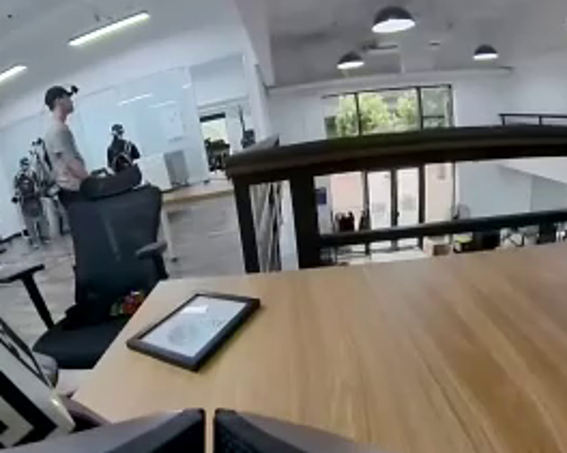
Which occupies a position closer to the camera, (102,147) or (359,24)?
(102,147)

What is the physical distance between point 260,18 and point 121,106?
127.01 inches

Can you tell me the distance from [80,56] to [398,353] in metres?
6.423

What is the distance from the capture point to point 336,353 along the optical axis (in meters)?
0.451

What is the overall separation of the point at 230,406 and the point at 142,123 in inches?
221.20

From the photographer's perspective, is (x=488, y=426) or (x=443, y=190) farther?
(x=443, y=190)

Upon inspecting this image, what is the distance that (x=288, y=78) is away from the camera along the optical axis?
716.3 cm

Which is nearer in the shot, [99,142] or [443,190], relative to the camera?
[99,142]

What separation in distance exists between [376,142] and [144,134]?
524.0 cm

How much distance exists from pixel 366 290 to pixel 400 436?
0.336m

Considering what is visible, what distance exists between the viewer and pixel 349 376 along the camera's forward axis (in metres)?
0.401

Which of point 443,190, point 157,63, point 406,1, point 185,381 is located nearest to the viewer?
point 185,381

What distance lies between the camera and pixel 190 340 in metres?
0.497

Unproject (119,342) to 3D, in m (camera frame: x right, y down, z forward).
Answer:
(-0.302, 0.216, 0.527)

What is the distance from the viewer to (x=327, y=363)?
0.431m

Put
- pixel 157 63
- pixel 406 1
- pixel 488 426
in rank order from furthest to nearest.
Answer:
pixel 406 1 > pixel 157 63 > pixel 488 426

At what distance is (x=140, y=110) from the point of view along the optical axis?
5.036 metres

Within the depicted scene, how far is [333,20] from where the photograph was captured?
615.5cm

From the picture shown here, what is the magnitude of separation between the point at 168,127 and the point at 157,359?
5316 mm

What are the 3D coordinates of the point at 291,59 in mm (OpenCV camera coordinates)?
(256, -3692, 6935)

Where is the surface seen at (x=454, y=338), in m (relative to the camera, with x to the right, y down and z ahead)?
(0.256, 0.157, 0.450)

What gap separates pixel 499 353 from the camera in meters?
0.403

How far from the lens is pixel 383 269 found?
0.704 m
